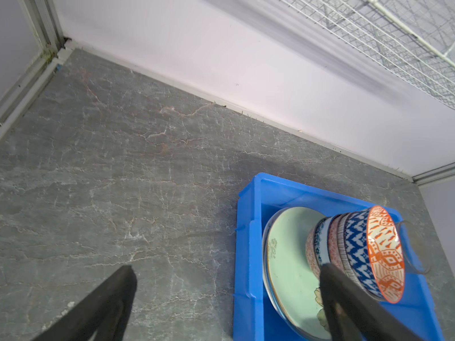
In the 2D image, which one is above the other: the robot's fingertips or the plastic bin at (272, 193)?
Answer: the plastic bin at (272, 193)
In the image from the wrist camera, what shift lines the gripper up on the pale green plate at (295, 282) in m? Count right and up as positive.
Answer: +0.125, -0.224
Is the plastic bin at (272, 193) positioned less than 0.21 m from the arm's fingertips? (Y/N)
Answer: N
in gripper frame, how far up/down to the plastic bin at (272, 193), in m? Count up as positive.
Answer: -0.114
